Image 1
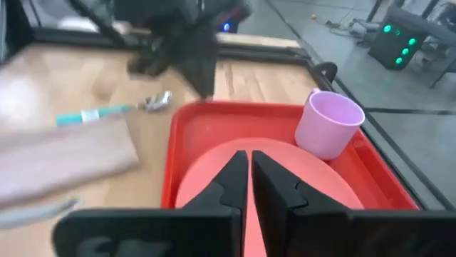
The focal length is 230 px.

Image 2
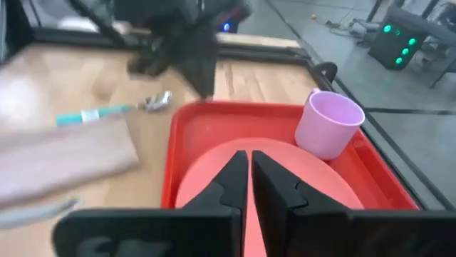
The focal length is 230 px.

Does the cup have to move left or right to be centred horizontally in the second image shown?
left
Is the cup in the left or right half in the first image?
right
